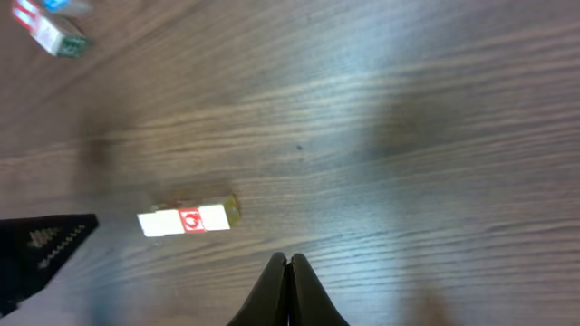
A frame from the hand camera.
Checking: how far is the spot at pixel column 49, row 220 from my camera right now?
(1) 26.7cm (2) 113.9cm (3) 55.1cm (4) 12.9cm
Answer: (1)
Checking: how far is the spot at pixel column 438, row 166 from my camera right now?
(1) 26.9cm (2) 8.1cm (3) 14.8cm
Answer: (1)
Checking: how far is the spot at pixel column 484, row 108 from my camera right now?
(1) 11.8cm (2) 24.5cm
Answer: (2)
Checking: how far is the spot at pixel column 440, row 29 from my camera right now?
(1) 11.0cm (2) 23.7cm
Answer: (2)
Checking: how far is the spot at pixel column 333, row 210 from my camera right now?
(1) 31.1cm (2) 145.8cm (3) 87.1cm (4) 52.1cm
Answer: (1)
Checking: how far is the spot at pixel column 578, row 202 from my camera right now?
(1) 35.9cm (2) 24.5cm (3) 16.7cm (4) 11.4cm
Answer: (2)
